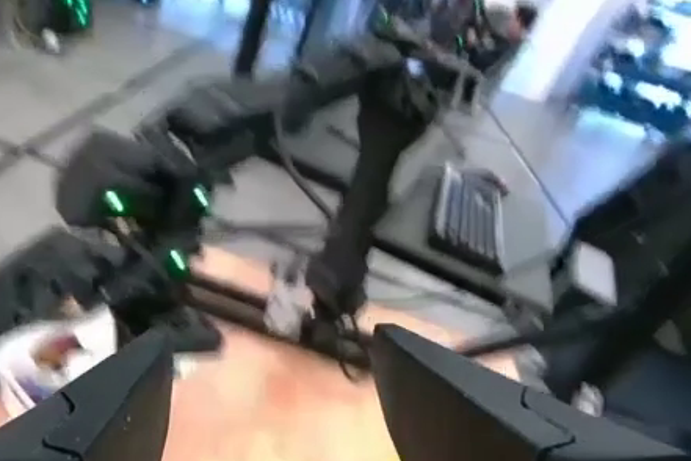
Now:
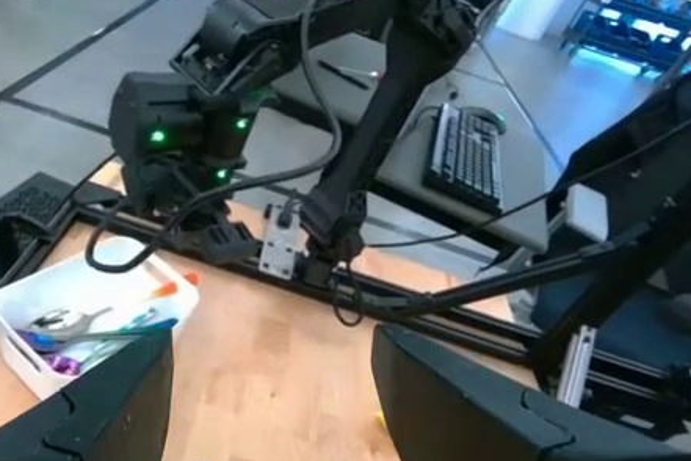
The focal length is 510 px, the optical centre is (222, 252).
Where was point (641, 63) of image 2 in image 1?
[647, 125]
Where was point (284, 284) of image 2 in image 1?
[290, 341]
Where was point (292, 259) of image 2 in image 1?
[298, 317]
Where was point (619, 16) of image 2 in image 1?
[622, 81]
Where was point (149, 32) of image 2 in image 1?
[165, 91]
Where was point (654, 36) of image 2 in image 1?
[658, 104]
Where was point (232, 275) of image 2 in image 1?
[239, 328]
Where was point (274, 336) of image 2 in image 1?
[281, 392]
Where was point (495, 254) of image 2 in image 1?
[500, 312]
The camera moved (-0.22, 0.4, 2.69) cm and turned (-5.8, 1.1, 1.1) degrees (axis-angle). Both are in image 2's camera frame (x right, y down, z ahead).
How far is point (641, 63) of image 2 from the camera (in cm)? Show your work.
Same point in image 1: (647, 125)
Lens distortion: small
With the camera's turn undone = (647, 125) rotated by (5.8, -1.1, -1.1) degrees = (641, 63)
Parallax in x = 641 - 641 = 0 px, too small to triangulate
Depth ≈ 465.6 cm
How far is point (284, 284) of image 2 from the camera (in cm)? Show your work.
Same point in image 1: (290, 341)
Lens distortion: small
With the camera's turn undone = (290, 341) rotated by (5.8, -1.1, -1.1) degrees = (280, 287)
Parallax in x = 280 - 284 = -4 px, too small to triangulate
Depth ≈ 75.0 cm
